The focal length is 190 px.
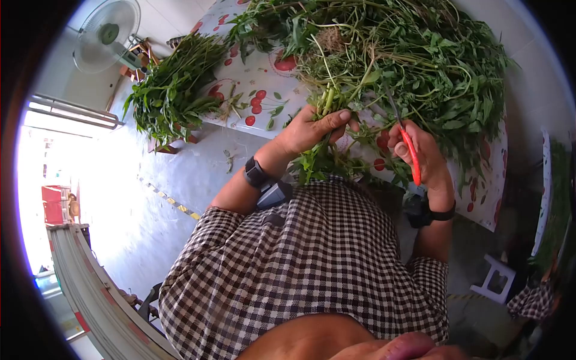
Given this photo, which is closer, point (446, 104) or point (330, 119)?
point (330, 119)

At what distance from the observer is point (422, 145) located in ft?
0.782

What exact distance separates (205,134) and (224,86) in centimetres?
106.6

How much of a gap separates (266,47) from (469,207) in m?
0.704

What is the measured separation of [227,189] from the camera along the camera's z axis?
328mm

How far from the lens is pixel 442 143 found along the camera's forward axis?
33.2 cm

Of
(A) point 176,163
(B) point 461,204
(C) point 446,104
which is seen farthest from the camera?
(A) point 176,163

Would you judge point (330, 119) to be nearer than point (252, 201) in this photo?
Yes

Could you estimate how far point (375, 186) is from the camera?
1.852 ft

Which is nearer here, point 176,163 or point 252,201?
point 252,201

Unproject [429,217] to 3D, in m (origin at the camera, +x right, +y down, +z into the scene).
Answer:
(0.235, 0.064, 0.281)

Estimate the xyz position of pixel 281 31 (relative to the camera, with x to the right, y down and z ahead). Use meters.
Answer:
(-0.060, -0.421, 0.379)

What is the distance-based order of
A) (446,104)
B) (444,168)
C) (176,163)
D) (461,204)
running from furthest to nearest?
(176,163), (461,204), (446,104), (444,168)

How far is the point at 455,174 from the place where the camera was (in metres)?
0.350

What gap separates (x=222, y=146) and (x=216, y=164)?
14.3 cm

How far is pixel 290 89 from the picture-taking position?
38.7cm

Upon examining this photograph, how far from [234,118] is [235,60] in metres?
0.194

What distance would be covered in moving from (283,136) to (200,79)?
0.373 meters

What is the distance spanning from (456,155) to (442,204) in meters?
0.207

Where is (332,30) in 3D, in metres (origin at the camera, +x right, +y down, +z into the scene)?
(0.060, -0.318, 0.282)

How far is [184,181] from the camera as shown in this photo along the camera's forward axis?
1.336 metres

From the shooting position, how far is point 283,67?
38.9 centimetres

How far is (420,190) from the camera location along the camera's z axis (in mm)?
355
